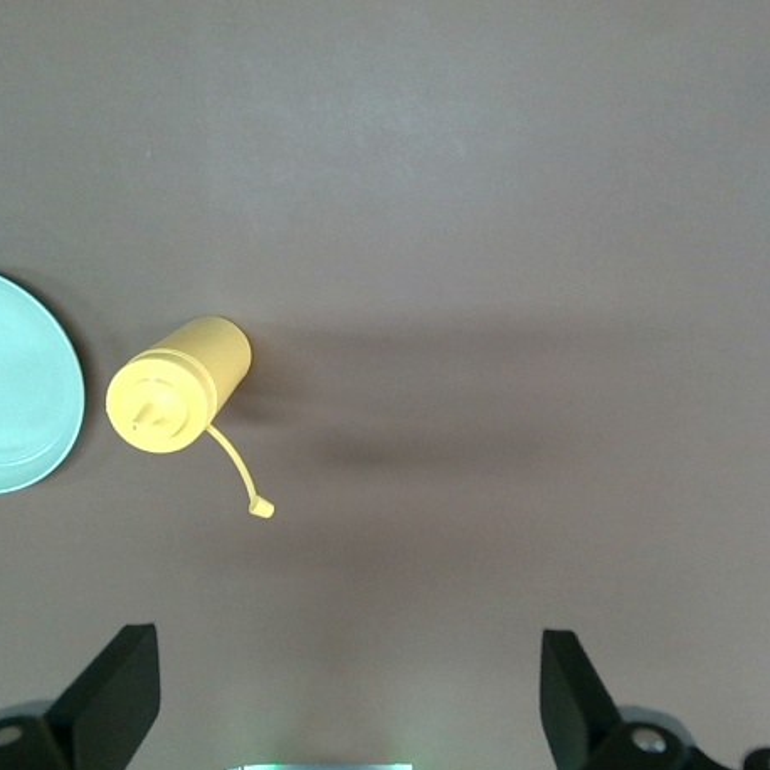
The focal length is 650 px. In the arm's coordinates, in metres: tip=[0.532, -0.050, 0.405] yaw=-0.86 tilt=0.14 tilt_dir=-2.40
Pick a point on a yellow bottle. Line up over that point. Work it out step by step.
Yellow bottle: pixel (165, 399)
Where the gripper would land: (379, 354)
Offset right in the image ≈ -0.125 m
Offset up in the image ≈ 0.006 m, ignoring height (the point only appears below the landing spot because of the viewpoint)
Image right, in the arm's axes = (cos(yaw), sin(yaw)) = (cos(-0.86), sin(-0.86)) = (0.652, -0.758)
Image up, in the arm's axes = (-sin(yaw), cos(yaw)) = (0.758, 0.652)
Move = offset right * image right + offset up * image up = -0.125 * (0.652, -0.758) + 0.006 * (0.758, 0.652) = (-0.077, 0.099) m
Goal = tip + move = (0.532, -0.050) + (-0.077, 0.099) = (0.455, 0.049) m
Length of the move = sqrt((-0.077)^2 + 0.099^2) = 0.125 m
Lined up to begin with (within 0.02 m)? 0.125 >= 0.02, so no
